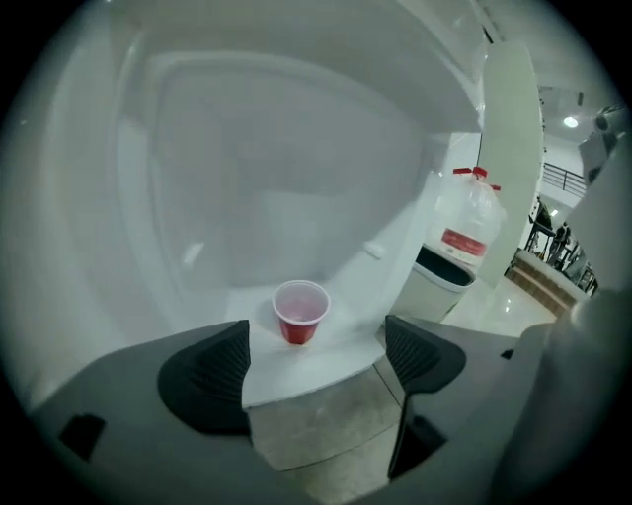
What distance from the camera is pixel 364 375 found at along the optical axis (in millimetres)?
230

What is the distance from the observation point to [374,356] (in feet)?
0.732

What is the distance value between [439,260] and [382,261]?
0.252m

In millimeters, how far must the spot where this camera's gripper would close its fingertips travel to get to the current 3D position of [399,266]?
138

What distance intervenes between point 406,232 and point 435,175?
7.7 cm

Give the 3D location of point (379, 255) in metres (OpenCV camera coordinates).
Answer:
(0.092, 0.007, 0.210)

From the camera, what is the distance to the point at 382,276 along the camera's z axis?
211mm

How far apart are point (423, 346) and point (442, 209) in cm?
65.7

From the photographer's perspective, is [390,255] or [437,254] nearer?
[390,255]

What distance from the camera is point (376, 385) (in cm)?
21.3

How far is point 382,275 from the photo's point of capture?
211mm

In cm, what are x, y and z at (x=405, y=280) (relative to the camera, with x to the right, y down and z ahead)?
(13.2, 4.5, 20.3)

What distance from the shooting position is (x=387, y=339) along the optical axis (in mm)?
78

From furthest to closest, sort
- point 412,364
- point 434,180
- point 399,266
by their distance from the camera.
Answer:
point 399,266, point 434,180, point 412,364

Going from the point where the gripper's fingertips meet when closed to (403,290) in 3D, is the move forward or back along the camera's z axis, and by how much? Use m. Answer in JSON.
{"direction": "forward", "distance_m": 0.158}

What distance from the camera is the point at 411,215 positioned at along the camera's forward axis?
161 millimetres

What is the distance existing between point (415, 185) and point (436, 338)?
0.163 m

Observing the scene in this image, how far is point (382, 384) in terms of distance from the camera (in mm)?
215

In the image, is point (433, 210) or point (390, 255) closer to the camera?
point (433, 210)

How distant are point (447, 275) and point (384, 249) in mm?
259

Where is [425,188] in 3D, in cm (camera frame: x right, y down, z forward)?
(12.3, -7.1, 14.2)

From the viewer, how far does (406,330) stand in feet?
0.205

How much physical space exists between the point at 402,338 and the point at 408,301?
0.247 m

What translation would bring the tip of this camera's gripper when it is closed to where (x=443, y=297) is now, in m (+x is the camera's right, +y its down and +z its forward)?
(0.213, 0.028, 0.099)

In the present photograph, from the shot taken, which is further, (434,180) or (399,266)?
(399,266)

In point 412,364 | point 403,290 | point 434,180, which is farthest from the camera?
point 403,290
